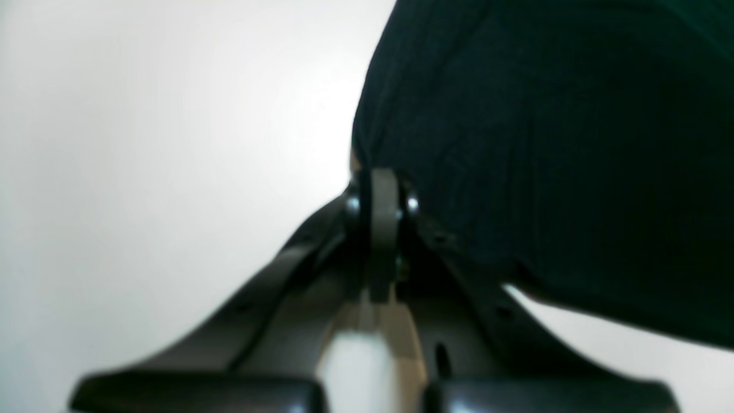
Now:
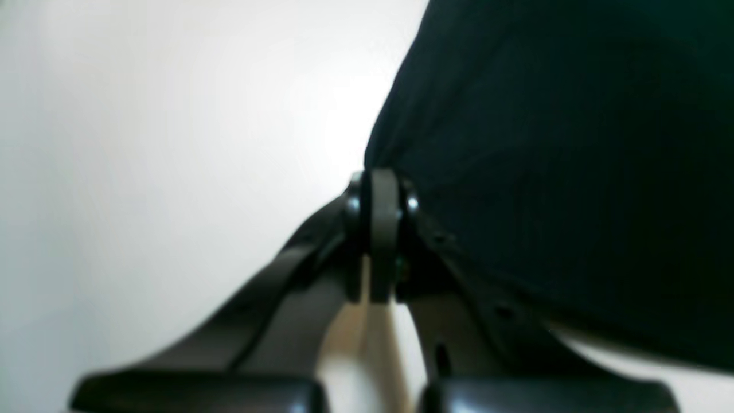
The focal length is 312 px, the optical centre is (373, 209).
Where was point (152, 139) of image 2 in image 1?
[100, 112]
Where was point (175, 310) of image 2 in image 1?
[126, 306]
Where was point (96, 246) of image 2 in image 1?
[35, 234]
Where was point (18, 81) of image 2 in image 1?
out of view
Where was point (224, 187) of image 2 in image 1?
[182, 165]
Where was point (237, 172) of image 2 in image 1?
[197, 148]
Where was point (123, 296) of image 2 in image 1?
[65, 291]
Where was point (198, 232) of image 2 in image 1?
[152, 216]
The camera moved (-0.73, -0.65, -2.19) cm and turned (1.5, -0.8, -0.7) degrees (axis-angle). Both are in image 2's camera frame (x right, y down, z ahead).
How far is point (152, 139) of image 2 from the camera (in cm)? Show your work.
Same point in image 1: (100, 112)
Lens distortion: small
Without the rotation = (100, 112) rotated by (-1.5, 0.8, 0.7) degrees = (111, 119)
Shift in x = 111 − 152 = -41 px
Pixels from centre = 111 − 373 = -262 px
Depth = (focal length × move right − pixels from centre × move ahead) ÷ shift = (312 × (-0.73) − (-262) × (-2.19)) ÷ (-41) = (-227.76 − 573.78) ÷ (-41) = -801.54 ÷ (-41) = 19.5 cm
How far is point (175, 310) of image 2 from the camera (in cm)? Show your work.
Same point in image 1: (126, 306)
Lens distortion: small
Without the rotation = (126, 306) rotated by (-1.5, 0.8, 0.7) degrees = (130, 311)
Shift in x = 130 − 175 = -45 px
Pixels from centre = 130 − 373 = -243 px
Depth = (focal length × move right − pixels from centre × move ahead) ÷ shift = (312 × (-0.73) − (-243) × (-2.19)) ÷ (-45) = (-227.76 − 532.17) ÷ (-45) = -759.93 ÷ (-45) = 16.9 cm
